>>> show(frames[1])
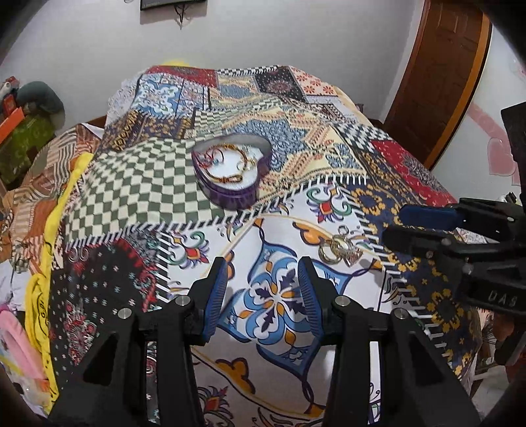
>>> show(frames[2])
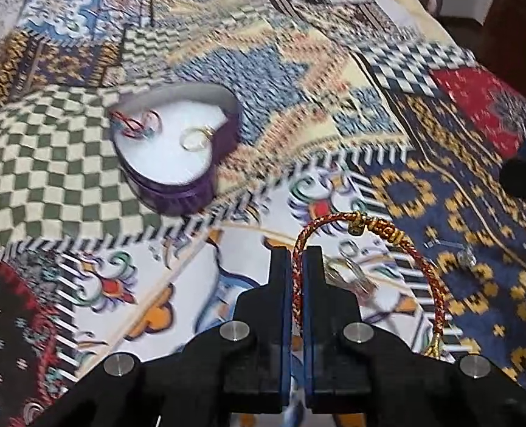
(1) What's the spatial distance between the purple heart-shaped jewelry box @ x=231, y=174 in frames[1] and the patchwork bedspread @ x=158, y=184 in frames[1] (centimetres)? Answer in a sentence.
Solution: The distance of the purple heart-shaped jewelry box @ x=231, y=174 in frames[1] from the patchwork bedspread @ x=158, y=184 in frames[1] is about 9.8 cm.
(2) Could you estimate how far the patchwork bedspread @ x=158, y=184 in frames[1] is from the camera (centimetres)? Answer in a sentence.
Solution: Relative to the camera, the patchwork bedspread @ x=158, y=184 in frames[1] sits at a depth of 23.1 cm.
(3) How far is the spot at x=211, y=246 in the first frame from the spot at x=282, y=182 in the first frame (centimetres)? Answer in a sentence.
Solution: The spot at x=211, y=246 in the first frame and the spot at x=282, y=182 in the first frame are 11.3 cm apart.
